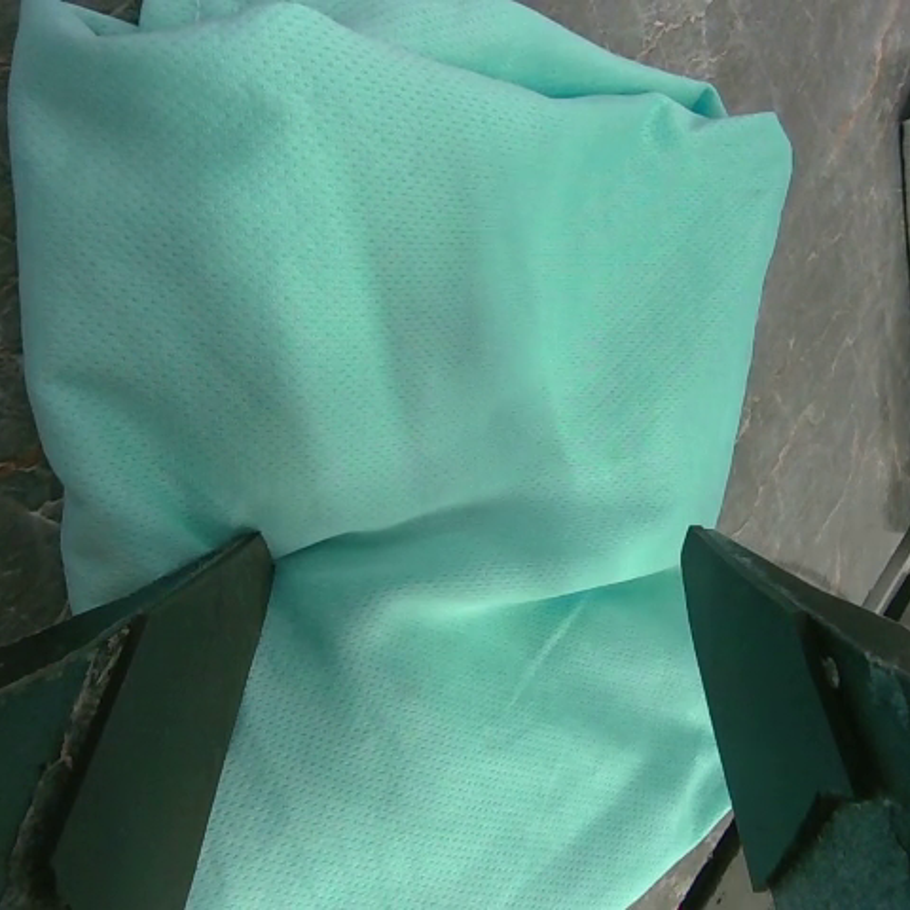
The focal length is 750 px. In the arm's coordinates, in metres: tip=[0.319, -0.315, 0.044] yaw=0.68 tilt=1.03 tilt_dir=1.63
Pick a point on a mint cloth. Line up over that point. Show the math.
Mint cloth: pixel (393, 275)
Where the gripper would land: (417, 539)
Offset right in the picture ~ -0.016 m
Offset up in the picture ~ 0.053 m
Picture right, in the arm's axes = (cos(yaw), sin(yaw)) = (cos(0.68), sin(0.68)) = (0.778, 0.629)
Picture up, in the arm's axes = (-sin(yaw), cos(yaw)) = (-0.629, 0.778)
Move = offset right * picture right + offset up * picture up = -0.016 * (0.778, 0.629) + 0.053 * (-0.629, 0.778) = (-0.046, 0.031) m
Target = tip + move = (0.319, -0.315) + (-0.046, 0.031) = (0.273, -0.284) m
Distance to move = sqrt((-0.046)**2 + 0.031**2) = 0.055 m
Already lined up (within 0.02 m)? 0.055 >= 0.02, so no
